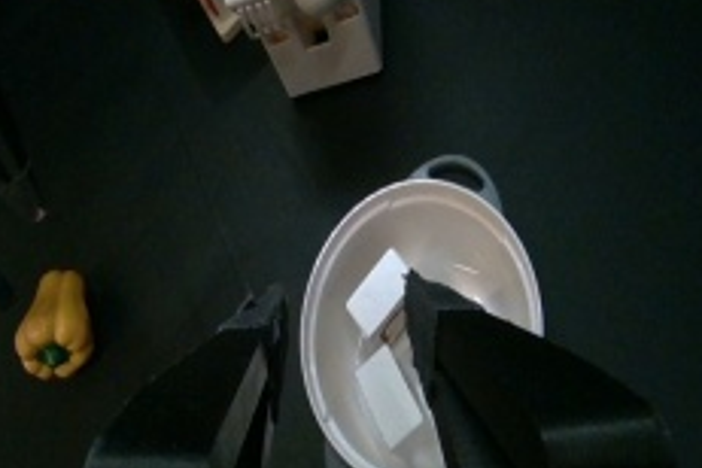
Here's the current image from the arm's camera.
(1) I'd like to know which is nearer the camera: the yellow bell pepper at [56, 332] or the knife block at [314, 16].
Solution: the knife block
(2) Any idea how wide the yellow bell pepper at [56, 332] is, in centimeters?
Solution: 5.1 cm
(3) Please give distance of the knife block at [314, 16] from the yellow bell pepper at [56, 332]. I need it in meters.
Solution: 0.246 m
